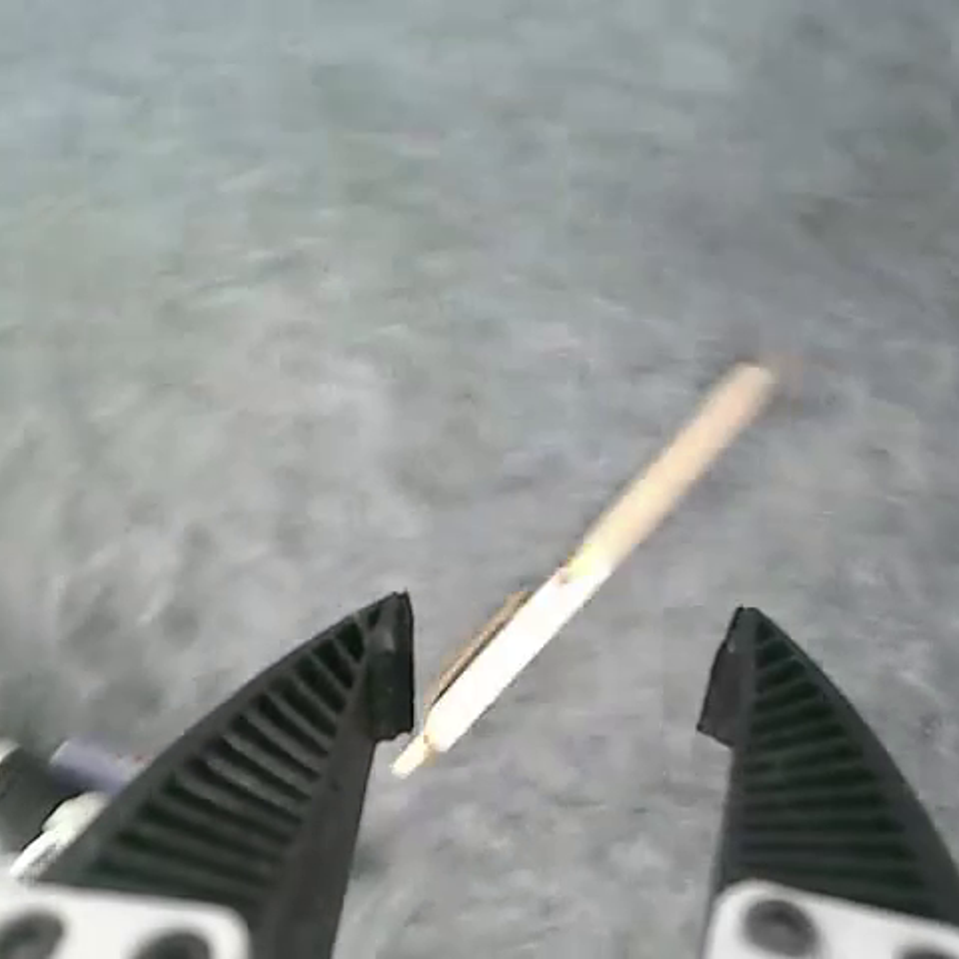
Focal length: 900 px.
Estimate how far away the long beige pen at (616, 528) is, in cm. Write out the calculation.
True span ≈ 14.6 cm
Opposite edges: (392, 769), (768, 366)
Span in pixels = √((768 − 392)² + (769 − 366)²) = 551 px
Distance from the camera = focal length × true span ÷ span in pixels = 900 × 14.6 ÷ 551 = 23.8 cm
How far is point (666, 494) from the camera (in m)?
0.232
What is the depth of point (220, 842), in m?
0.087
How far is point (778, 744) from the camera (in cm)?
9.7
